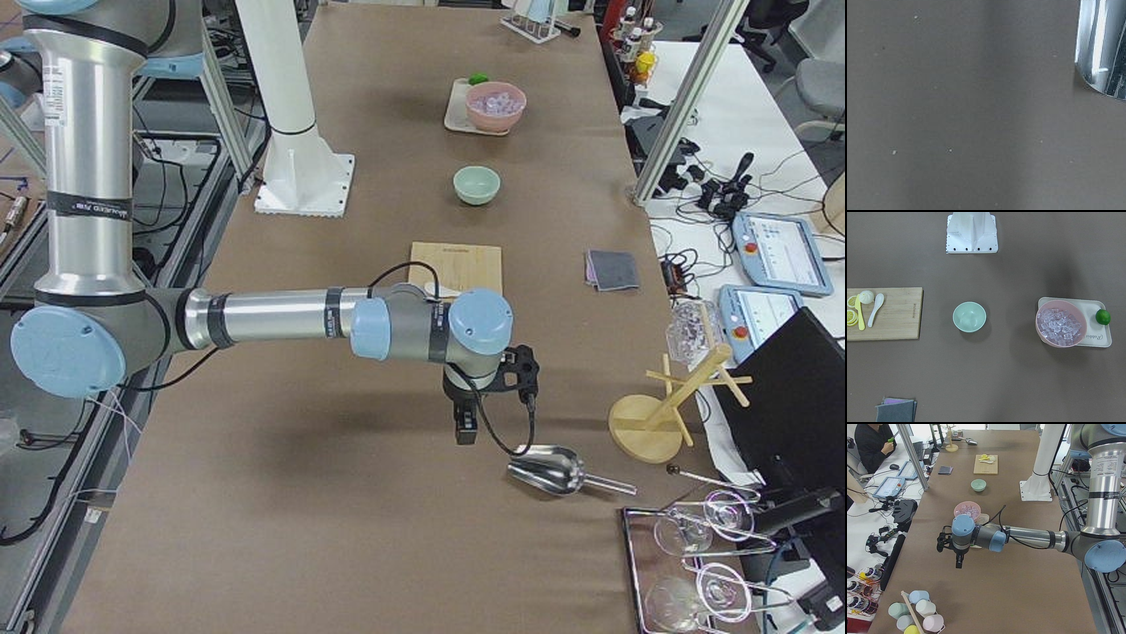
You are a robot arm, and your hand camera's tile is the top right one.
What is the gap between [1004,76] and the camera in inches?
13.88

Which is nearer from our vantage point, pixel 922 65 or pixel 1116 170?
pixel 1116 170

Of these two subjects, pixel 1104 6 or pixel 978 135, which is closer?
pixel 1104 6

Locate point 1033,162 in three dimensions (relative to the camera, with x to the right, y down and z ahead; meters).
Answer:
(0.035, 0.042, 0.345)

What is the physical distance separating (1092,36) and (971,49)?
0.302ft

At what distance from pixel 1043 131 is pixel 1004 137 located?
3.0 cm

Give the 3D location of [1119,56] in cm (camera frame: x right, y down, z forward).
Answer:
(9.2, -3.4, 32.0)

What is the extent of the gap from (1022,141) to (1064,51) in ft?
0.242

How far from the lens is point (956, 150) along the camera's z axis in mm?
356

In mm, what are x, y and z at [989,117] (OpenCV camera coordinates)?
(2, 10, 353)

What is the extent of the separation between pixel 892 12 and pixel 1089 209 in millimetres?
209

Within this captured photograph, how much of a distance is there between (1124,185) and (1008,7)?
158 millimetres

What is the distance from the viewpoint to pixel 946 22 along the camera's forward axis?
14.30 inches

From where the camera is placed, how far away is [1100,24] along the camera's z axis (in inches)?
12.55

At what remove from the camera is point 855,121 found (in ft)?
1.218

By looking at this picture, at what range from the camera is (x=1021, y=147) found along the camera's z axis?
0.347 meters

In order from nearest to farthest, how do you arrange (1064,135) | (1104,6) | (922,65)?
1. (1104,6)
2. (1064,135)
3. (922,65)

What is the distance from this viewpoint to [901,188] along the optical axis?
36.2cm

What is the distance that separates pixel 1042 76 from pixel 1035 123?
0.036 meters

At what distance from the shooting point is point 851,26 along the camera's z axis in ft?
1.235

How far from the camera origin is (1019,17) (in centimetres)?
35.3

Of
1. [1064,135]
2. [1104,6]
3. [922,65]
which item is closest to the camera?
[1104,6]

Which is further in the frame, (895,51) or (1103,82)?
(895,51)
